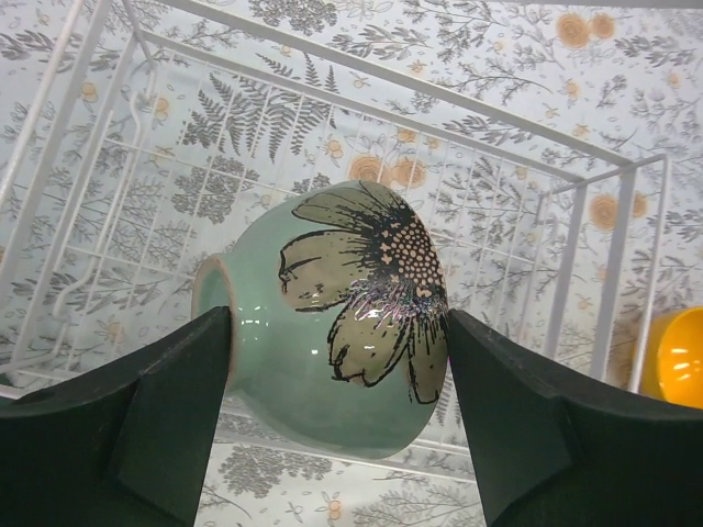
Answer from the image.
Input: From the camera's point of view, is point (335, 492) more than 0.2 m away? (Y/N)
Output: Y
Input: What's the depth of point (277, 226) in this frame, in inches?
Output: 5.8 in
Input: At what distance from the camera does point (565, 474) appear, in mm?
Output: 70 mm
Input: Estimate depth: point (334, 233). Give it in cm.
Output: 14.1 cm
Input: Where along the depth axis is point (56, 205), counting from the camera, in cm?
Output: 34.6 cm
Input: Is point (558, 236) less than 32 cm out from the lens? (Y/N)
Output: N
